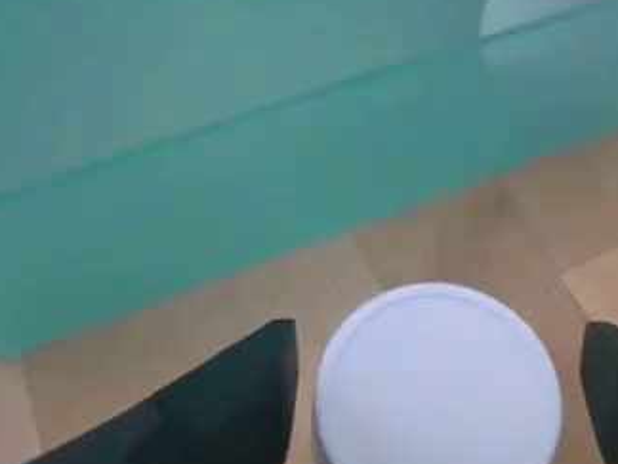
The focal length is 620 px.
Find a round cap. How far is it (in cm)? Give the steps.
Location: (435, 390)
Endpoints: (315, 407), (559, 407)
Span in the image = 559 − 315 = 244 px
Physical span ≈ 3.3 cm
Distance from the camera = focal length × physical span / span in the image = 620 × 3.3 / 244 = 8.4 cm
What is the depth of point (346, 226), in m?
0.174
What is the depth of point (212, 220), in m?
0.139
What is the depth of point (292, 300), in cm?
16.8
